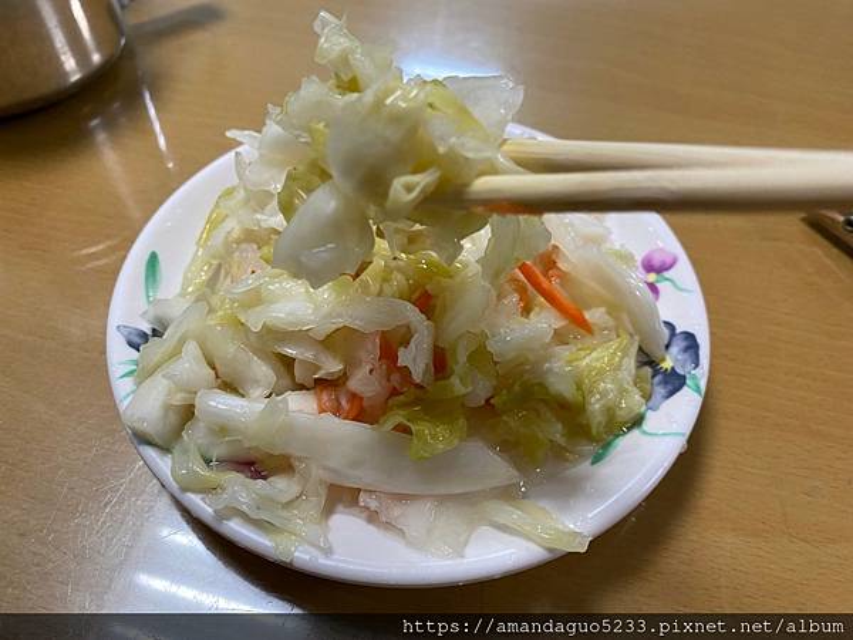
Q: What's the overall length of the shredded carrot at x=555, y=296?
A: 1.0in
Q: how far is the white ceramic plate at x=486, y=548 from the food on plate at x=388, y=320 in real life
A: 2.3in
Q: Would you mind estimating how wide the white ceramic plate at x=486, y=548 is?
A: 5.8in
